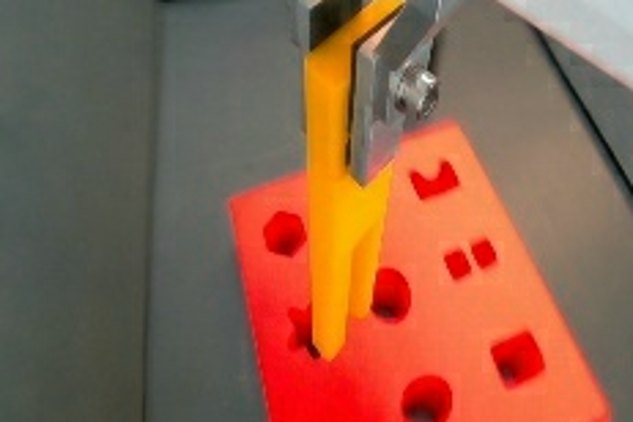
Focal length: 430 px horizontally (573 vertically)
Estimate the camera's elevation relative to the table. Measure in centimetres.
35.3
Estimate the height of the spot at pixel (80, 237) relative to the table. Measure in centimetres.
5.5
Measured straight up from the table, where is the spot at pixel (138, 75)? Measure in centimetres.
2.4
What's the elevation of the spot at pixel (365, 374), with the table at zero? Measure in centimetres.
5.0
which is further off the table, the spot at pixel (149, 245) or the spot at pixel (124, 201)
spot at pixel (124, 201)
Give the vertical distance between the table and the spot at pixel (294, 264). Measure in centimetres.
5.0
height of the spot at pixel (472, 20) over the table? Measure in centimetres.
0.0
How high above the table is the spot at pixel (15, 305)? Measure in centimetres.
8.4
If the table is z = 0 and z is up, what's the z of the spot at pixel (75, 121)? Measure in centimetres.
6.9
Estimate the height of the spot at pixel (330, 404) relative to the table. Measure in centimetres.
4.9
